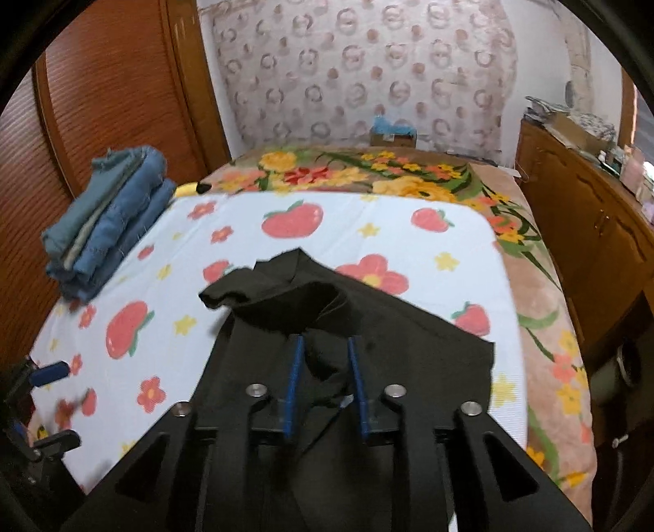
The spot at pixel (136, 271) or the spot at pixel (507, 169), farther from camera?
I think the spot at pixel (507, 169).
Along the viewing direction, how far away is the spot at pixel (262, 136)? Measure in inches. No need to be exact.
Estimated at 78 inches.
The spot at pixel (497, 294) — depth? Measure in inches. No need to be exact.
Approximately 9 inches.
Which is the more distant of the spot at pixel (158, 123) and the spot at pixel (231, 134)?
The more distant is the spot at pixel (231, 134).
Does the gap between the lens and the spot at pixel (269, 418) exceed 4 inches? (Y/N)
N
